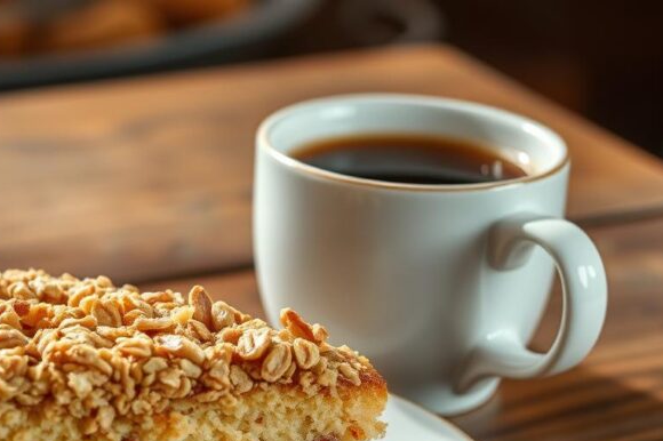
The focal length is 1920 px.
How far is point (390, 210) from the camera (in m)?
0.532
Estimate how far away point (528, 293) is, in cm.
55.2
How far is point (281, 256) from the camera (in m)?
0.559
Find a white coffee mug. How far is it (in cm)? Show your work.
Position in the image: (426, 249)
Edge pixels: (254, 165), (598, 334)
Span in pixels = sqrt((598 - 254)**2 + (334 - 165)**2) = 383 px
Real span ~ 10.9 cm
Distance = focal length * real span / span in pixels = 1920 * 10.9 / 383 = 54.6 cm
